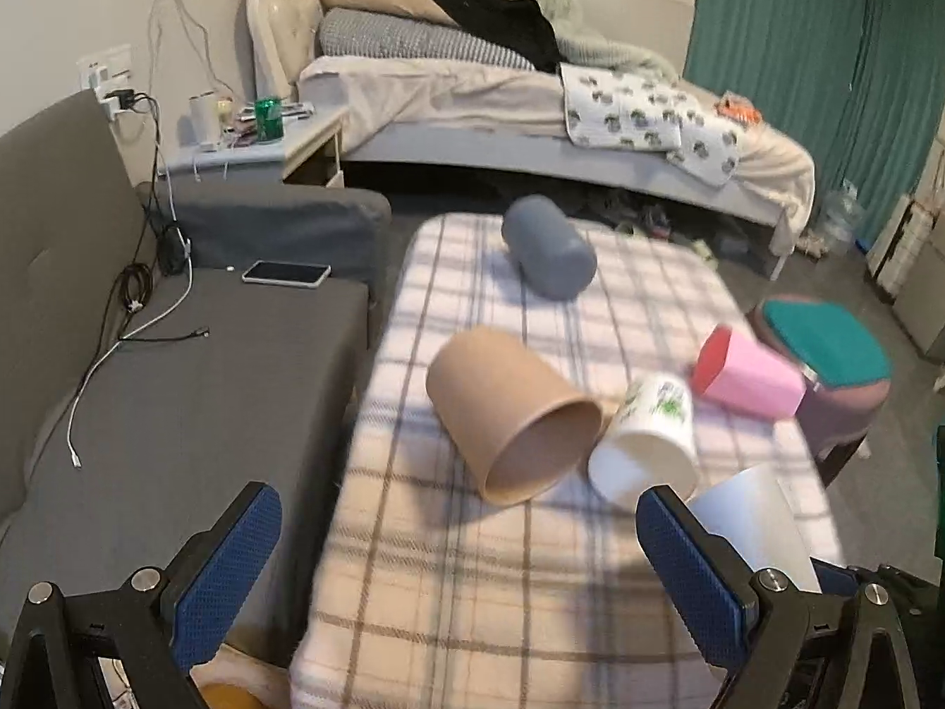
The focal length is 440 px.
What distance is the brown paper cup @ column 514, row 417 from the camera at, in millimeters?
220 mm.
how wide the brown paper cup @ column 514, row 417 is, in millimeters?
72 mm.
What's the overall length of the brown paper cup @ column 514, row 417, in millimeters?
117 mm.
